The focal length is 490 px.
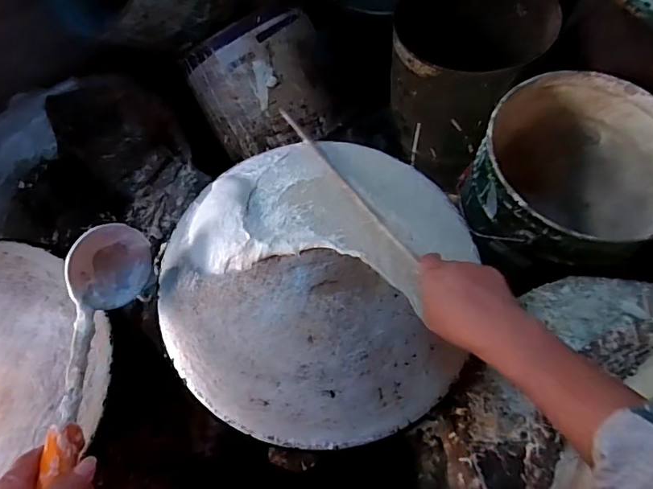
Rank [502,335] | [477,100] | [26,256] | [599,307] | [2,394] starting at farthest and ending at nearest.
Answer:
[477,100] → [599,307] → [26,256] → [2,394] → [502,335]

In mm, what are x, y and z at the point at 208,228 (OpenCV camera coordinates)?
(-144, -20, 589)

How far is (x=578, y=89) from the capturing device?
32.01 inches

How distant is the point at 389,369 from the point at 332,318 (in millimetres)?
81

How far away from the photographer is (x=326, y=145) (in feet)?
2.142

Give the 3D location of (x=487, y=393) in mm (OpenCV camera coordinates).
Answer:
(200, 187, 623)

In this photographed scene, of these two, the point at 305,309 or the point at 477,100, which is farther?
the point at 477,100

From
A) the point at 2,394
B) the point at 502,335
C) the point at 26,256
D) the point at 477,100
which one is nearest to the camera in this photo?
the point at 502,335

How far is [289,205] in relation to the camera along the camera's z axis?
0.608 metres

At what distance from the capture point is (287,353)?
53.5cm

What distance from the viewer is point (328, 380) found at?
20.55 inches

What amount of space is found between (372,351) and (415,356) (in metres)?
0.046

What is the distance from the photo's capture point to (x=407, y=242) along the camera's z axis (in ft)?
1.925

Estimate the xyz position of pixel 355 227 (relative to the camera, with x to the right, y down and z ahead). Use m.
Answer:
(0.034, -0.021, 0.589)

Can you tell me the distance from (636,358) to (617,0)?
1.794ft

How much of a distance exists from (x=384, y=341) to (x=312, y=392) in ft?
0.313

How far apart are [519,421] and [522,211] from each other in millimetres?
276

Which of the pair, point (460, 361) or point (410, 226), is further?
point (410, 226)

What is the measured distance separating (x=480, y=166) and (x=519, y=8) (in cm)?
37.2

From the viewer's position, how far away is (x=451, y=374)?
52.8cm

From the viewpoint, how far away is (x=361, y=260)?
0.573 m

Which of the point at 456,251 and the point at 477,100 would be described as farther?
the point at 477,100

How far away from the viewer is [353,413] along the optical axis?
20.13 inches
